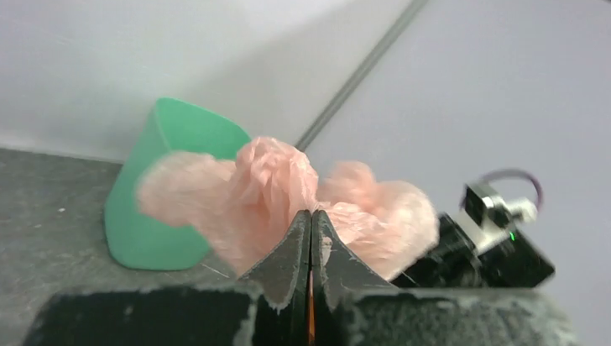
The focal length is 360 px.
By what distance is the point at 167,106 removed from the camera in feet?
2.135

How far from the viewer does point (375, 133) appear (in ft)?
3.444

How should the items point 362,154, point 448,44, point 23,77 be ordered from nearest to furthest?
point 23,77
point 448,44
point 362,154

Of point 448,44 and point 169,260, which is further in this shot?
point 448,44

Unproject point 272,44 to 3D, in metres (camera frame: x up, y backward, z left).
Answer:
(0.307, -0.871, 0.079)

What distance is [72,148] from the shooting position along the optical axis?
773 millimetres

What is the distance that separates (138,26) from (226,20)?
0.568 ft

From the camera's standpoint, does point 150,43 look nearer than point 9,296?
No

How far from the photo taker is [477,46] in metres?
0.903

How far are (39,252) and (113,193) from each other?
14.2 centimetres

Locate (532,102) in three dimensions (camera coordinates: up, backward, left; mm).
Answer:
(162, -816, -524)

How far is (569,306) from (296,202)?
83.3 centimetres

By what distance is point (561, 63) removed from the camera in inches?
31.11

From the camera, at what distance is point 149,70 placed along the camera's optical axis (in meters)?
0.754

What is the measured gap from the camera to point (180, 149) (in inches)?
28.42

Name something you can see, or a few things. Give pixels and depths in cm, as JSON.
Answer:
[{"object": "bin", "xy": [146, 238], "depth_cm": 60.9}]

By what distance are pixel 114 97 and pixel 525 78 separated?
91.6 centimetres

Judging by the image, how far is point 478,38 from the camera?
0.905 meters
